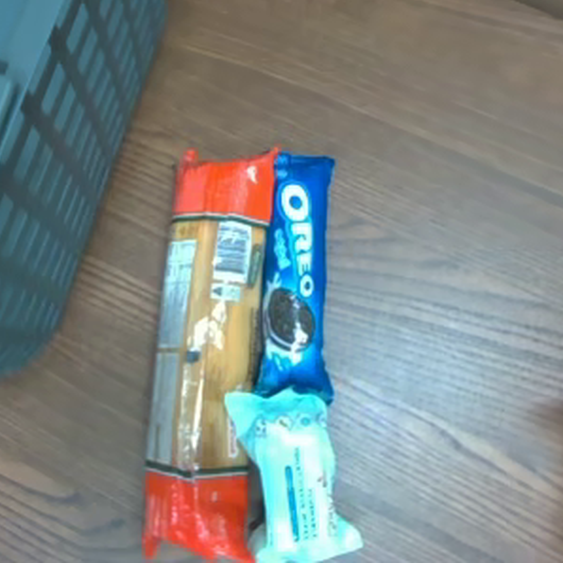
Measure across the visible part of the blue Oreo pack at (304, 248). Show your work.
Physical span ≈ 17.8 cm
Opposite edges: (294, 387), (311, 157)
Span in the image = √((311 − 294)² + (387 − 157)²) = 231 px
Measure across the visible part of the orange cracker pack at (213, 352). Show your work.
Physical span ≈ 7.2 cm
Opposite edges: (158, 350), (256, 355)
Span in the image = √((256 − 158)² + (355 − 350)²) = 98 px
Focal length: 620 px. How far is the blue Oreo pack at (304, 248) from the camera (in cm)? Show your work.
Depth = focal length × physical span ÷ span in the image = 620 × 17.8 ÷ 231 = 47.8 cm
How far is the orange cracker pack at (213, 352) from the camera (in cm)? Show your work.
Depth = focal length × physical span ÷ span in the image = 620 × 7.2 ÷ 98 = 45.6 cm
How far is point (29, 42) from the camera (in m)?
0.259
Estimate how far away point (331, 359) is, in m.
0.480
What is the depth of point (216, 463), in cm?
41.8
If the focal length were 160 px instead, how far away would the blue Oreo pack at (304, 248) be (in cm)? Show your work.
Depth = focal length × physical span ÷ span in the image = 160 × 17.8 ÷ 231 = 12.3 cm
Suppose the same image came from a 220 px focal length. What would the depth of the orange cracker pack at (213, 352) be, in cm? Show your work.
Depth = focal length × physical span ÷ span in the image = 220 × 7.2 ÷ 98 = 16.2 cm
